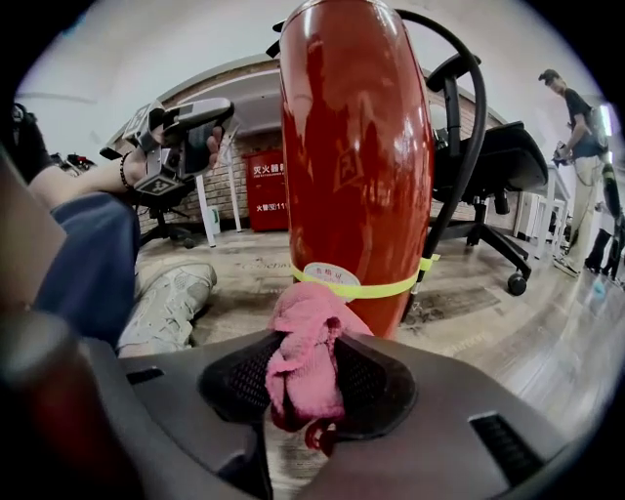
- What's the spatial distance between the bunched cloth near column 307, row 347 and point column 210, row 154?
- 11.2 inches
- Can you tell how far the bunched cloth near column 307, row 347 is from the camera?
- 3.1 inches
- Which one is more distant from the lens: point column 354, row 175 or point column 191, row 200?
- point column 191, row 200
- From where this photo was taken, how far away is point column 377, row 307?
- 4.0 inches
